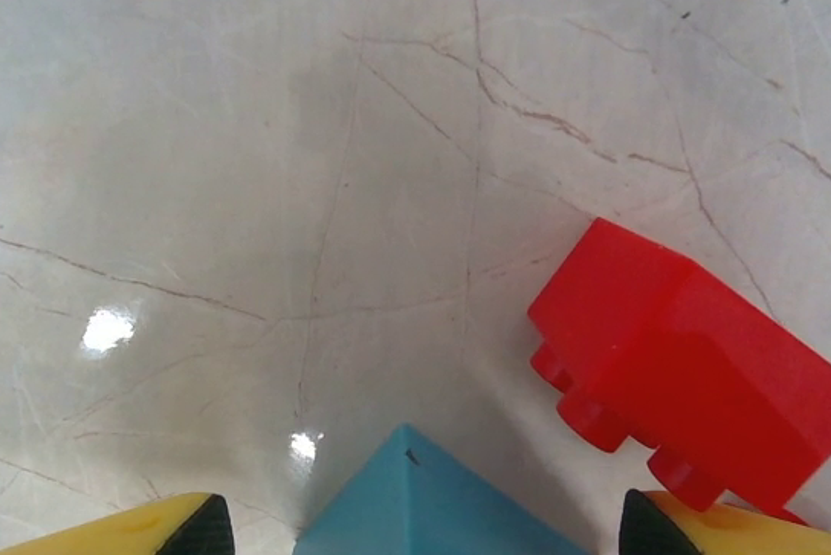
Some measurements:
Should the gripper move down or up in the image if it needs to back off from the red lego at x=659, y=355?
down
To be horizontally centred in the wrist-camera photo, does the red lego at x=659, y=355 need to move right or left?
left
